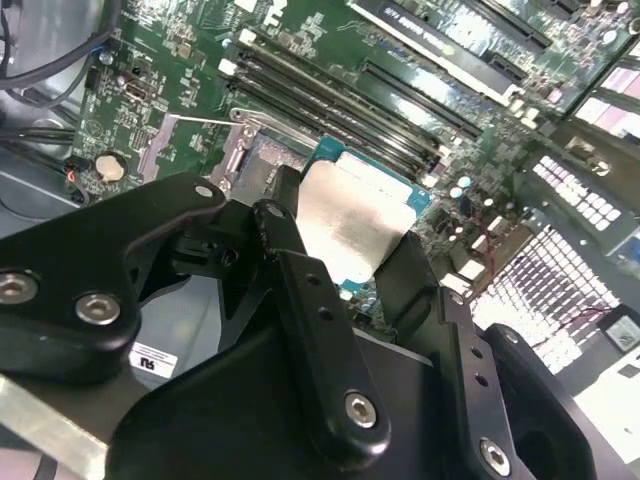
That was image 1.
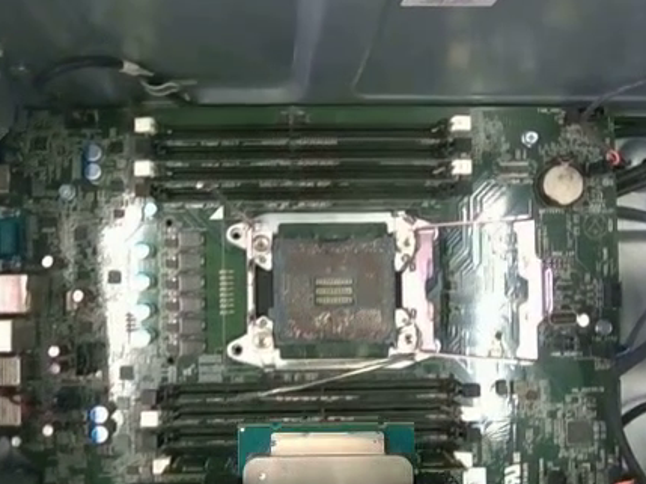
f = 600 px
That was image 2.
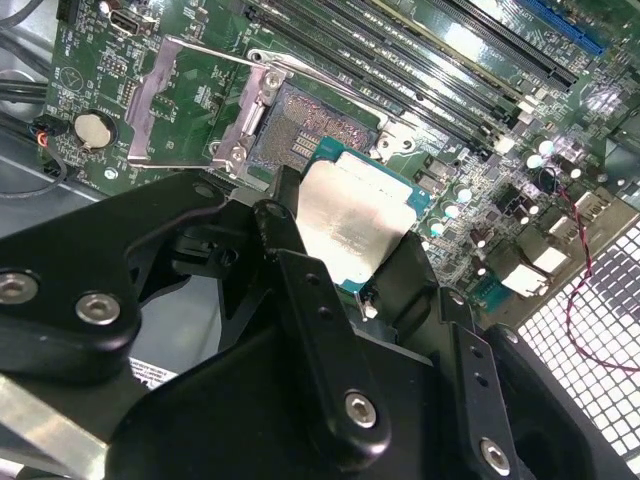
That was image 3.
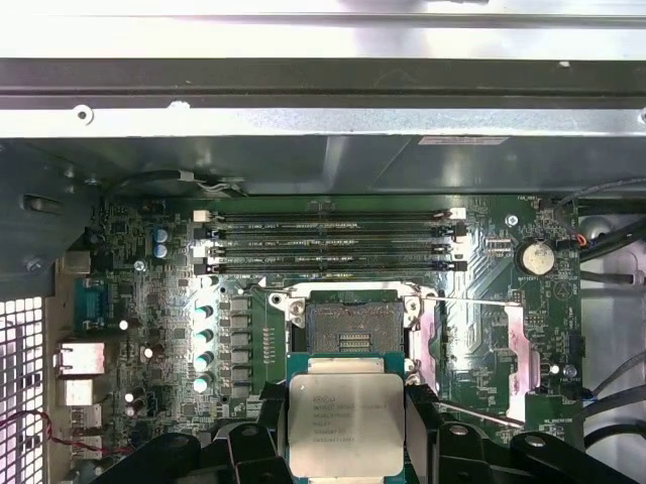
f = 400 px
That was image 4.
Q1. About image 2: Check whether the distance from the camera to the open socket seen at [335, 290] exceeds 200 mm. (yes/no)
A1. yes

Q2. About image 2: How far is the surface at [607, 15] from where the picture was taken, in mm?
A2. roughly 209 mm

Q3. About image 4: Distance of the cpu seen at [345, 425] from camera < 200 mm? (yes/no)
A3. yes

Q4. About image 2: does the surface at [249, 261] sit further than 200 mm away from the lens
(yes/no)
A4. yes

